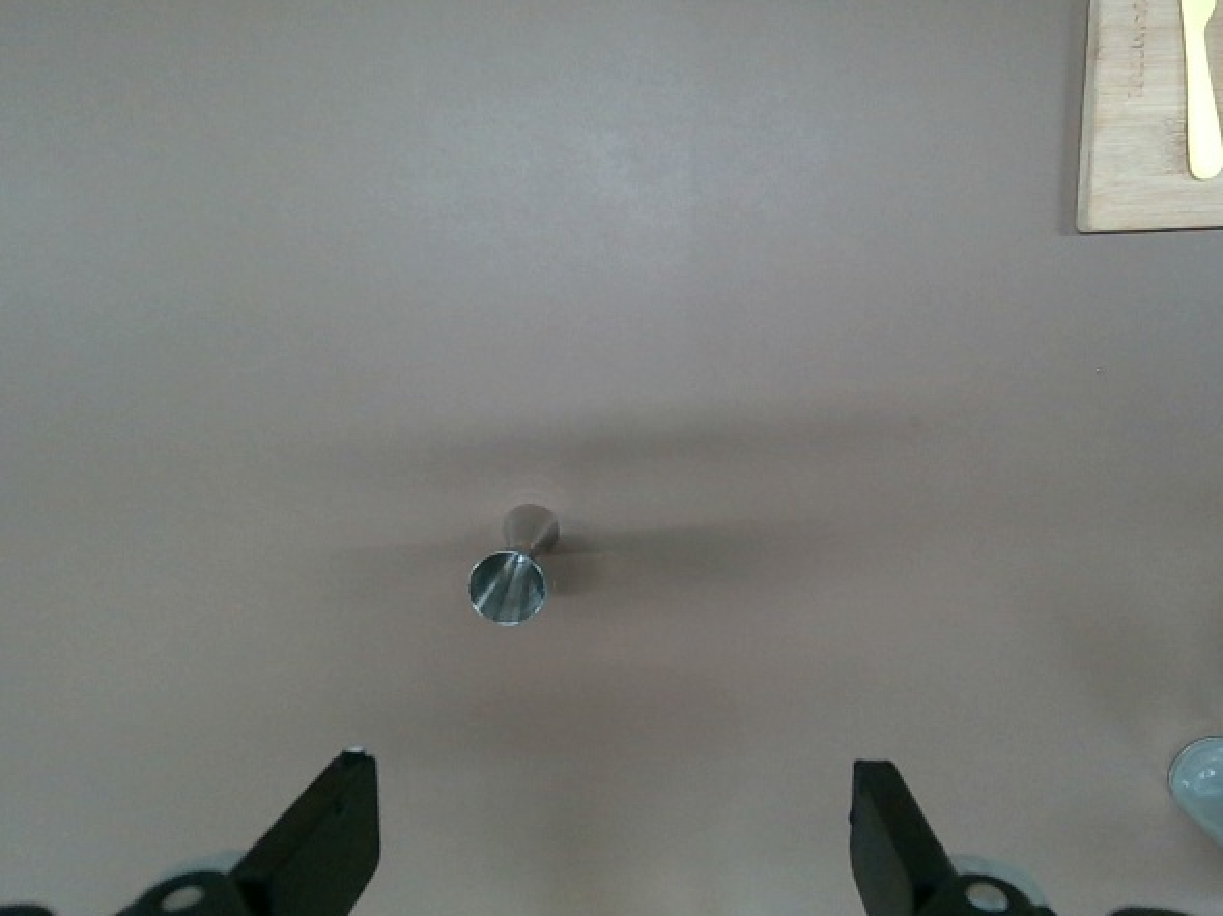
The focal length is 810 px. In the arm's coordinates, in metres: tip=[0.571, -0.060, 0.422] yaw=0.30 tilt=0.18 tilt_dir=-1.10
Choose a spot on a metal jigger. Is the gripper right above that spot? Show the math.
Metal jigger: pixel (508, 589)
Going straight down, the gripper lands at: (637, 399)
Error right in the image ≈ -0.080 m
Error up in the image ≈ -0.096 m
Image right, in the arm's axes = (cos(yaw), sin(yaw)) = (cos(0.30), sin(0.30)) = (0.955, 0.296)
Image up, in the arm's axes = (-sin(yaw), cos(yaw)) = (-0.296, 0.955)
Move = error right * image right + error up * image up = -0.080 * (0.955, 0.296) + (-0.096) * (-0.296, 0.955) = (-0.048, -0.115) m
Goal = tip + move = (0.571, -0.060) + (-0.048, -0.115) = (0.523, -0.175) m
Length of the move = sqrt((-0.048)^2 + (-0.115)^2) = 0.125 m
Lined up (within 0.02 m)? 0.125 >= 0.02, so no
